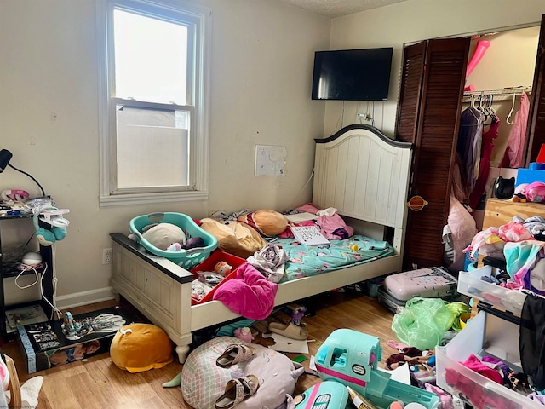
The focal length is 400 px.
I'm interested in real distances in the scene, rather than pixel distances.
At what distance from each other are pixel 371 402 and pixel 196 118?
2406 mm

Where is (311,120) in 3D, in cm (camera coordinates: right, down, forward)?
(39, -85, 405)

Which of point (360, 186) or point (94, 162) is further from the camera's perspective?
point (360, 186)

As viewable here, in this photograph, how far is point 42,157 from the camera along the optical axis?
8.63ft

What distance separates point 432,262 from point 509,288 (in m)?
1.76

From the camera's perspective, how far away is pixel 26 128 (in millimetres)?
2555

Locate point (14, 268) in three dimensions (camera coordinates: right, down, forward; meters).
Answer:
(-1.52, 0.38, 2.35)

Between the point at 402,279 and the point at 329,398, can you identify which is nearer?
the point at 329,398

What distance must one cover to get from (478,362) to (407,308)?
115 centimetres

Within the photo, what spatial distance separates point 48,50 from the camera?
256 cm

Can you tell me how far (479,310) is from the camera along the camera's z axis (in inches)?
78.9

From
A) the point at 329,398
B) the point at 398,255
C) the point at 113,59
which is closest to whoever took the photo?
the point at 329,398

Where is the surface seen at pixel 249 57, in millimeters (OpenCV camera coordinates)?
(-205, -1286, 3488)

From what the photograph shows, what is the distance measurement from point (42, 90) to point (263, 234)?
1902 mm

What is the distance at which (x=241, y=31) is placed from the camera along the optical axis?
3.40 meters

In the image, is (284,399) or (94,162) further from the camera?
(94,162)

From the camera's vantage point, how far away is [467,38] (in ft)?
9.93

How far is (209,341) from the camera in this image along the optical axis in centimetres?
219

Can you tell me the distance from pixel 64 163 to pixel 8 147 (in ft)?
1.08

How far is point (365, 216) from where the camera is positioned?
3645 mm

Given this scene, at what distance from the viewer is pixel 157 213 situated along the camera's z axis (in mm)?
3092

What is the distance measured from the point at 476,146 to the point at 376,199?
90cm

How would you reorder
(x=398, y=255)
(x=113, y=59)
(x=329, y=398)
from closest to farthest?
(x=329, y=398) < (x=113, y=59) < (x=398, y=255)
